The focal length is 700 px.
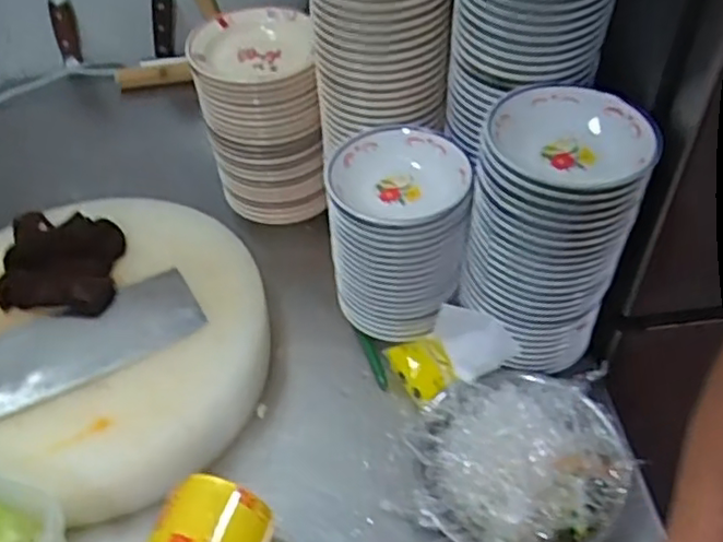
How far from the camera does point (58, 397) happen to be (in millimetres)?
636

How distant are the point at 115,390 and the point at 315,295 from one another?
0.834 feet

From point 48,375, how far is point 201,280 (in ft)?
0.566

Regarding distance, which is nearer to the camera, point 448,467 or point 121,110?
point 448,467

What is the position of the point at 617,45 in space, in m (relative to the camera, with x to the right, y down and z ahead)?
(0.214, -0.188, 0.582)

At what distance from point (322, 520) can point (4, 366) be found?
328 mm

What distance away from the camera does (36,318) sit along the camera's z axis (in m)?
0.707

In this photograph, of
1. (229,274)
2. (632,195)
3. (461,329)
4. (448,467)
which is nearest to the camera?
(632,195)

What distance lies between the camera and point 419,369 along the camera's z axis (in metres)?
0.675

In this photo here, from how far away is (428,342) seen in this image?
26.42 inches

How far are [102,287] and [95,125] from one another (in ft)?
1.719

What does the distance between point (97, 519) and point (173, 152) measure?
2.304 feet

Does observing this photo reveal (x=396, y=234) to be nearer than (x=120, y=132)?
Yes

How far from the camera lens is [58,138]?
1.114 m

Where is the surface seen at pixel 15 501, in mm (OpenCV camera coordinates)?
(-281, 187, 568)

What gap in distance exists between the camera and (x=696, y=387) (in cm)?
78.9

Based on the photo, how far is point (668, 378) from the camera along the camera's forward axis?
0.779 m

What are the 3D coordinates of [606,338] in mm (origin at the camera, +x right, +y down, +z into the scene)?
(242, 66, 690)

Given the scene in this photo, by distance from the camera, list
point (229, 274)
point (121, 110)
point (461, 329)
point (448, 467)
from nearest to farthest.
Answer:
point (448, 467) → point (461, 329) → point (229, 274) → point (121, 110)

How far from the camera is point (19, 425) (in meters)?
0.610

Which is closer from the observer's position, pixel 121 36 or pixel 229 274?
pixel 229 274

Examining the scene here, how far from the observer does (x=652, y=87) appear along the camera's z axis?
0.557m

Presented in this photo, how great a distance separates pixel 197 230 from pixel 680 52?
50.7 centimetres
